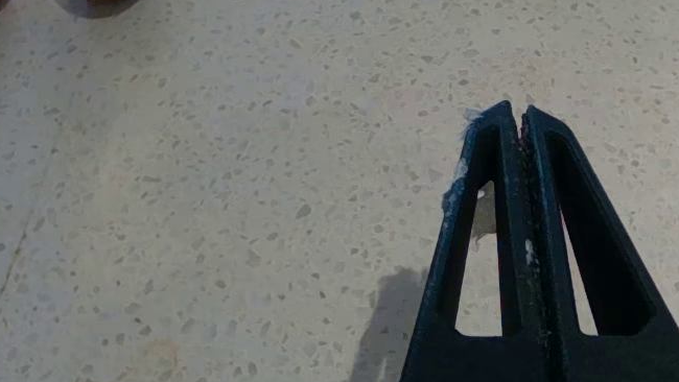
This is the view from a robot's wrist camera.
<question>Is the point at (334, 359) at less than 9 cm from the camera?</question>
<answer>No.</answer>
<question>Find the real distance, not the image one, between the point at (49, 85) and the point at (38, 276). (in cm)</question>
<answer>About 8.0 cm.</answer>
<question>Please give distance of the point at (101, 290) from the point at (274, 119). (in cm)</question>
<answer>About 7.9 cm.</answer>
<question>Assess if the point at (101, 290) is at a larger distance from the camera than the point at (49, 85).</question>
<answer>No.</answer>
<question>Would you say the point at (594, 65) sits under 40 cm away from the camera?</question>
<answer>Yes.</answer>
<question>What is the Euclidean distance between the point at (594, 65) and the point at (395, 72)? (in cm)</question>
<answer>About 7.4 cm.</answer>
